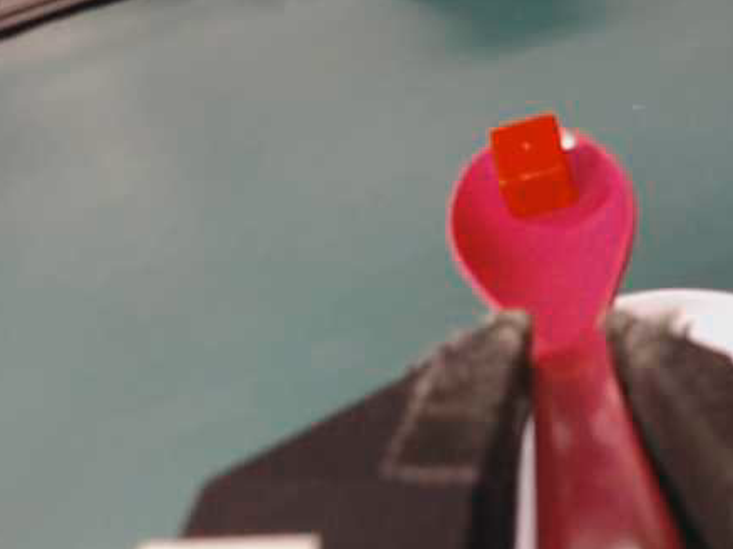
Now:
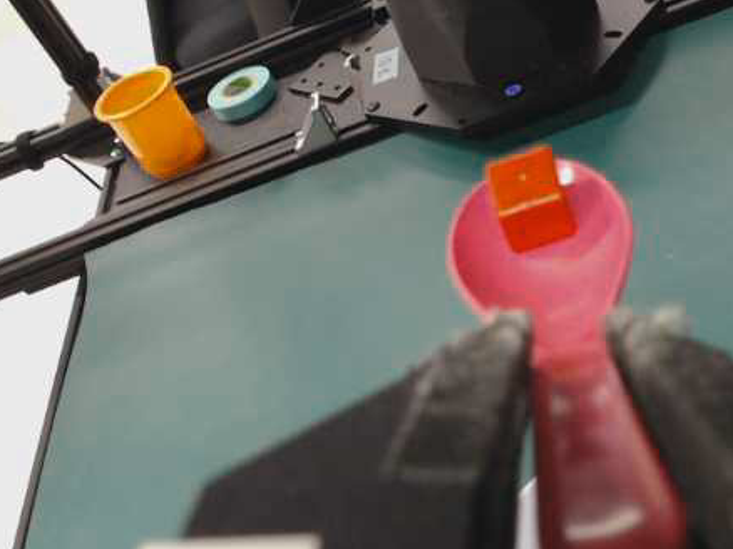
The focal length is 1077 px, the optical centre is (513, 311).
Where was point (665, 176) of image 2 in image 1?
[633, 11]
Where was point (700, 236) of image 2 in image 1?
[670, 86]
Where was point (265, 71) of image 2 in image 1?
out of view
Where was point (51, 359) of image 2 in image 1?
out of view
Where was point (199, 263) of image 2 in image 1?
[99, 75]
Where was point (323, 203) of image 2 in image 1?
[242, 13]
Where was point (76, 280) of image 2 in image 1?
out of view
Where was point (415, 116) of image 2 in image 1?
out of view
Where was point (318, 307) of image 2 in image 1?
[234, 137]
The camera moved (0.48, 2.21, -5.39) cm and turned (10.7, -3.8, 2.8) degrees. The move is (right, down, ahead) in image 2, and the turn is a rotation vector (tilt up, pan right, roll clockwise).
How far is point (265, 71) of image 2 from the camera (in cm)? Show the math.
In image 1: out of view, so can't triangulate
Depth ≈ 78.8 cm
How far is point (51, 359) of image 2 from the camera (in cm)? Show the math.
In image 1: out of view, so can't triangulate
Depth ≈ 64.1 cm
